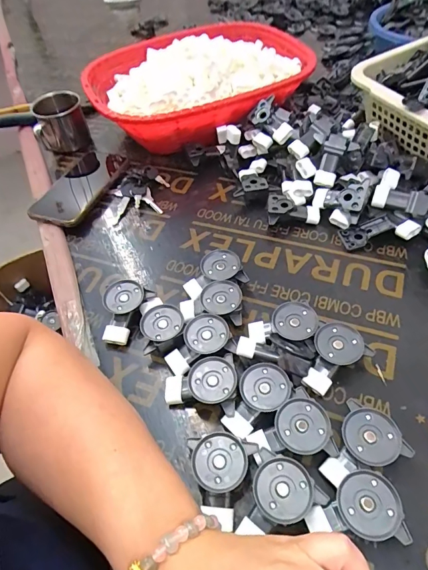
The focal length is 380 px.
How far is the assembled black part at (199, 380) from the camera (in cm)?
34.7
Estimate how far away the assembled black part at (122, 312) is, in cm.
41.0
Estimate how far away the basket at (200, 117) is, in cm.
64.4
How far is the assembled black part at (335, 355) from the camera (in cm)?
35.8
